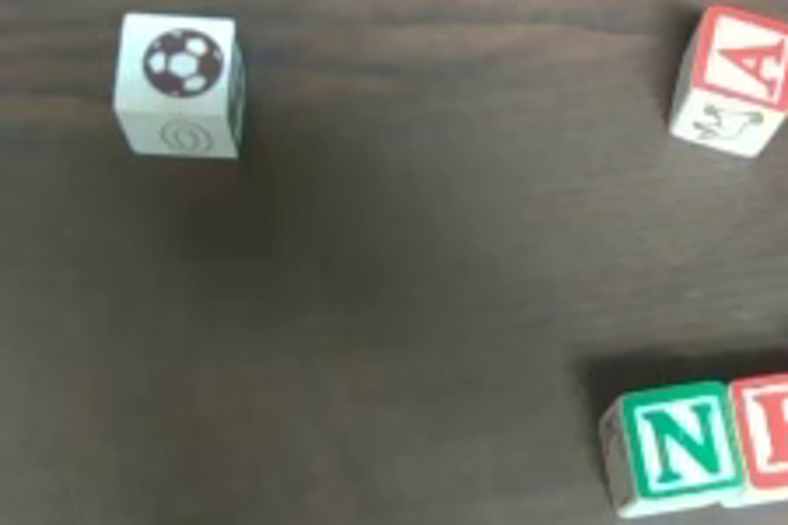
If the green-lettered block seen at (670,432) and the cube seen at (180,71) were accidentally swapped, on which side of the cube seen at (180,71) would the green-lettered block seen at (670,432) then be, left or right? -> left
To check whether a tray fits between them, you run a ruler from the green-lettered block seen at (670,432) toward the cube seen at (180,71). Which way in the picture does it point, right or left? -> left
